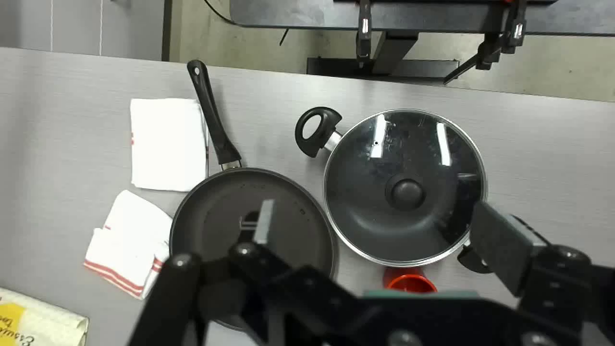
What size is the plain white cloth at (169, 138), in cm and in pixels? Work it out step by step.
Physical size ≈ 17.9 cm
Edges: (169, 98), (169, 190)
Size in the image = 190 − 98 = 92 px
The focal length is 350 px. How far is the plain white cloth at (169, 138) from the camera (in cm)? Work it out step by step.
Depth = focal length × physical size / size in the image = 350 × 17.9 / 92 = 68.1 cm
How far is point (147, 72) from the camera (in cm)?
68.7
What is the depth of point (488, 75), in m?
1.375
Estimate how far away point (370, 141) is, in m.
0.567
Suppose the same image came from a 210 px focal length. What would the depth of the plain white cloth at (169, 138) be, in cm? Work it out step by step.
Depth = focal length × physical size / size in the image = 210 × 17.9 / 92 = 40.9 cm
